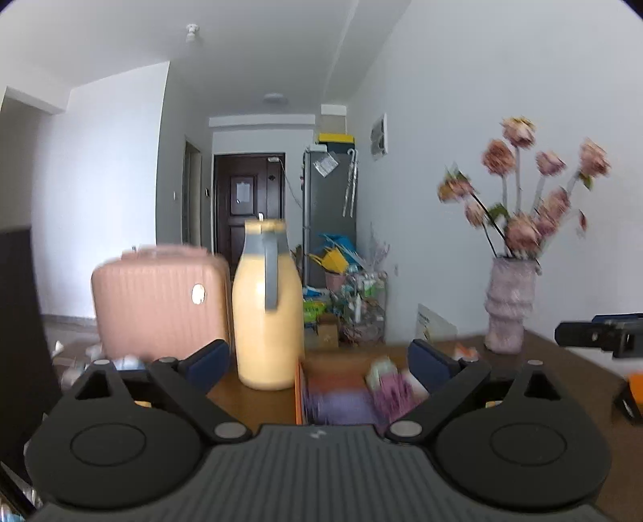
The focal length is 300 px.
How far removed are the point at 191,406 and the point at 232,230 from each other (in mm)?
4881

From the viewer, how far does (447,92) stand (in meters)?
1.191

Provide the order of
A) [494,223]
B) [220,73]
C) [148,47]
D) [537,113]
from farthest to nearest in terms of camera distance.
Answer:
[220,73] → [148,47] → [537,113] → [494,223]

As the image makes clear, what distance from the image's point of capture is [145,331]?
529 millimetres

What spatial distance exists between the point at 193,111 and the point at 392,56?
2640 millimetres

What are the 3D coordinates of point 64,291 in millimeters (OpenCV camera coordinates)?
(-2809, 243, 2396)

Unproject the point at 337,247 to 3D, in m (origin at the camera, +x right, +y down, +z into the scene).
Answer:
(0.159, -0.206, 2.815)

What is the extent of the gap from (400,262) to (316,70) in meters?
2.263

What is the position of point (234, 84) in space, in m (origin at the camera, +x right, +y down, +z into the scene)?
(-1.007, -2.183, 2.960)

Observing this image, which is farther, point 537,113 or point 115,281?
point 537,113

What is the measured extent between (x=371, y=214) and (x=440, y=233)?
49.41 inches

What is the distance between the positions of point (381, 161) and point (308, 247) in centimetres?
127.0

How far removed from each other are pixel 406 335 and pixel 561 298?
1250 millimetres

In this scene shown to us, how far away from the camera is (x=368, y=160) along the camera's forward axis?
264.6cm

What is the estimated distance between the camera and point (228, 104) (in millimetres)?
3570

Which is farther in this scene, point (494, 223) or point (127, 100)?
point (127, 100)

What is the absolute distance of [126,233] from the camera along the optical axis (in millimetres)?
2415

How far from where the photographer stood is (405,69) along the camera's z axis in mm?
1634

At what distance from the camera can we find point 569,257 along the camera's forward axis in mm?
623

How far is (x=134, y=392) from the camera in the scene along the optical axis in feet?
0.263

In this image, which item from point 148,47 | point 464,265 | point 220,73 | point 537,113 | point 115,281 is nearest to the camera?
point 115,281

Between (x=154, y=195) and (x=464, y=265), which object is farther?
(x=154, y=195)

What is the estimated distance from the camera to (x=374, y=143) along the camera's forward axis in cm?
236.1
